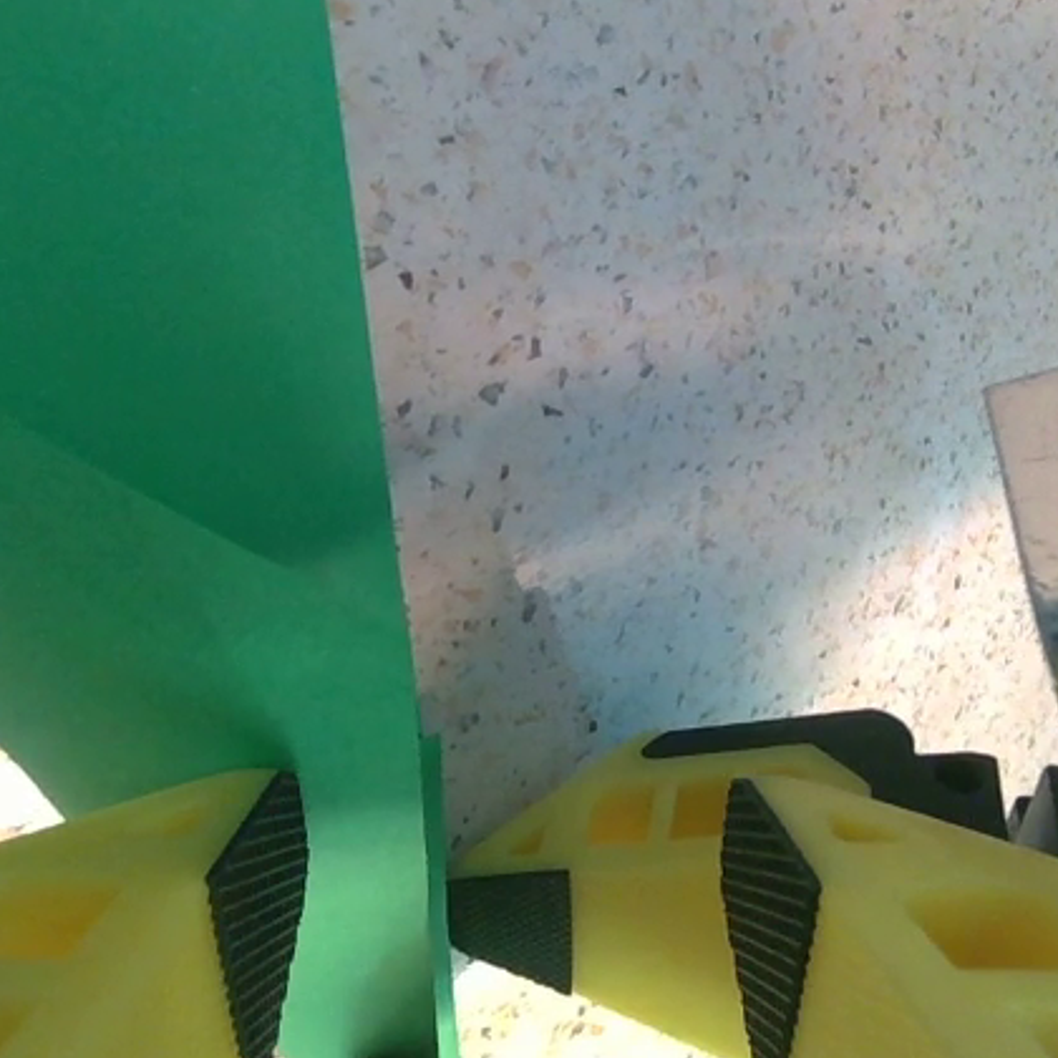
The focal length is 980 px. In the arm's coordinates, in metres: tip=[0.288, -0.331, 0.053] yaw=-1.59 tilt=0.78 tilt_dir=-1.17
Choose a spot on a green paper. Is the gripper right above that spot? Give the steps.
Green paper: at (34, 323)
Where the gripper would land: (373, 734)
Error right in the picture ≈ -0.030 m
Error up in the picture ≈ 0.047 m
Picture right, in the arm's axes = (cos(yaw), sin(yaw)) = (cos(-1.59), sin(-1.59)) = (-0.019, -1.000)
Picture up, in the arm's axes = (-sin(yaw), cos(yaw)) = (1.000, -0.019)
Move = error right × picture right + error up × picture up = -0.030 × (-0.019, -1.000) + 0.047 × (1.000, -0.019) = (0.048, 0.029) m
New position = tip + move = (0.288, -0.331) + (0.048, 0.029) = (0.336, -0.302) m
Length of the move = √(0.048² + 0.029²) = 0.056 m
Lined up (within 0.02 m)? 0.056 ≥ 0.02, so no
